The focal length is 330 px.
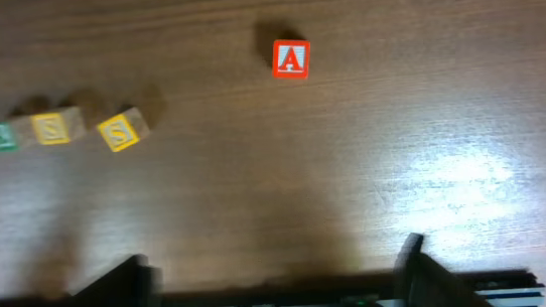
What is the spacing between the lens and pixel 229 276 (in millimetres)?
405

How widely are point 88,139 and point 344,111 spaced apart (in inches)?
10.82

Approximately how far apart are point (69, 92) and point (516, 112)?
44.8cm

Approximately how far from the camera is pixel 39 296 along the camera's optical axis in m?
0.43

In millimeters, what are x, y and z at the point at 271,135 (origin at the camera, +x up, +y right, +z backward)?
(19, -2, -340)

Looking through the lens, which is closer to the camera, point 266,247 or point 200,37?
point 200,37

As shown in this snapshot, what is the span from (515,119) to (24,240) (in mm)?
575

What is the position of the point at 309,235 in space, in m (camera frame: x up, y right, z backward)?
(-0.094, 0.042, -0.379)

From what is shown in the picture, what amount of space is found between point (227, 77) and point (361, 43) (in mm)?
130

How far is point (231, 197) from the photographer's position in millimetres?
366

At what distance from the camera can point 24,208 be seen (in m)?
0.38

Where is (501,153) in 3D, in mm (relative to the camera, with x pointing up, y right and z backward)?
(0, 230, -337)

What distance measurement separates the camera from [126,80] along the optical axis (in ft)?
1.06

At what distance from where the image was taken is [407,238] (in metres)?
0.38

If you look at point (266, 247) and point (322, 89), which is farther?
point (266, 247)

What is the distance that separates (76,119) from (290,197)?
0.24 m

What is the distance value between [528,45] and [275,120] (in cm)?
23.8

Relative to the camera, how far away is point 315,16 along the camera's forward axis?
0.980 ft

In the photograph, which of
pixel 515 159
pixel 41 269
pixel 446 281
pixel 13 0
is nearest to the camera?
pixel 446 281

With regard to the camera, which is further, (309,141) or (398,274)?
(398,274)

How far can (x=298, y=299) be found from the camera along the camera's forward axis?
39.9cm

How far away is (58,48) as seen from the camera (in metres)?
0.32

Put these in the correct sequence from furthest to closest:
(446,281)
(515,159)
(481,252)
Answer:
(481,252) → (515,159) → (446,281)
